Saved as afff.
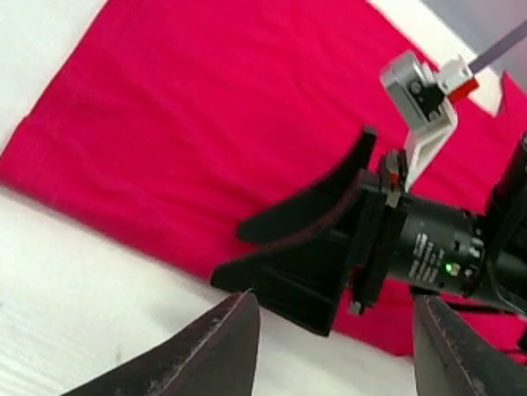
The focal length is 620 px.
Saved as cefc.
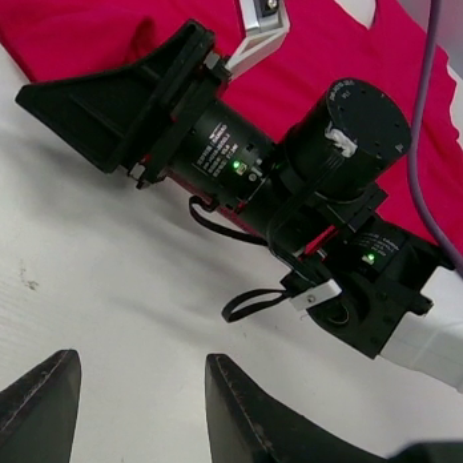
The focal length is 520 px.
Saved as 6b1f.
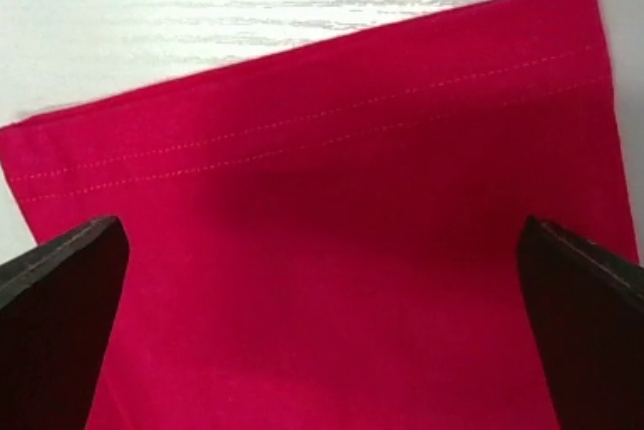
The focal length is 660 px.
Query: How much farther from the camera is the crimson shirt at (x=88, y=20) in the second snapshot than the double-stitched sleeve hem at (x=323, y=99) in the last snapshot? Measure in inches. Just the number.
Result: 8.6
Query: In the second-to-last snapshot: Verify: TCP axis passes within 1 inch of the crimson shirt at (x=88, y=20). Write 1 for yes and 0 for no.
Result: 0
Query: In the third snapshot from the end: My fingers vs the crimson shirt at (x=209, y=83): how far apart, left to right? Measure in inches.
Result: 4.6 left
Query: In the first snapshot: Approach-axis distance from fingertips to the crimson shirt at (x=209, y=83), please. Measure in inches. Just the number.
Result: 13.1
